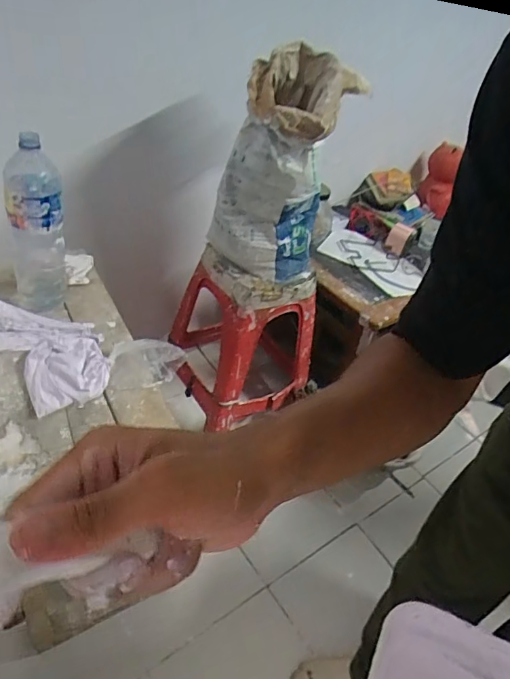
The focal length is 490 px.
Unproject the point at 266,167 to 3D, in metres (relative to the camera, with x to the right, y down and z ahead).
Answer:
(0.022, -0.326, 0.921)

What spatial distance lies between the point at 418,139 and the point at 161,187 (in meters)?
0.977

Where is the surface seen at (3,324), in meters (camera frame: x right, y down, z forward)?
(-0.426, -0.026, 0.824)

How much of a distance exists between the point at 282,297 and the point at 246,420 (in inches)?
14.08

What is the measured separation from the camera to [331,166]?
1.462m

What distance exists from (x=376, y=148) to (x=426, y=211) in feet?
0.939

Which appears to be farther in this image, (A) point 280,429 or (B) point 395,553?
(B) point 395,553

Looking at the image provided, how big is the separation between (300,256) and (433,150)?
0.979 metres

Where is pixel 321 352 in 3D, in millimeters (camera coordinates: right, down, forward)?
(177, 34, 1301)

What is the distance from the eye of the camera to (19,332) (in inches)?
32.54

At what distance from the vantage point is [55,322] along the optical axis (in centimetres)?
85.1

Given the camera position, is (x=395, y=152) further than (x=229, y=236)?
Yes

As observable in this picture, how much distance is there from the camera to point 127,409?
745mm

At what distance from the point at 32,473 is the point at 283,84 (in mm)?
825

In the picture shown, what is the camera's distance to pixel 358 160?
1.545m

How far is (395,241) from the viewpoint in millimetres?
1520

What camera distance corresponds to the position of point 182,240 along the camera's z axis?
1.461 metres

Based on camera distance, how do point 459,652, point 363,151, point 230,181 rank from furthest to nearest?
point 363,151 > point 230,181 > point 459,652

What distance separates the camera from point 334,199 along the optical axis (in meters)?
1.580

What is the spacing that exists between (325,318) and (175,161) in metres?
0.546

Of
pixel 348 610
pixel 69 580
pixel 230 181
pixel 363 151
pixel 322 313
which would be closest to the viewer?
pixel 69 580

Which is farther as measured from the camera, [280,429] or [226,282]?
[226,282]

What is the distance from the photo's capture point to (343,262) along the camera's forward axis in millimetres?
1476
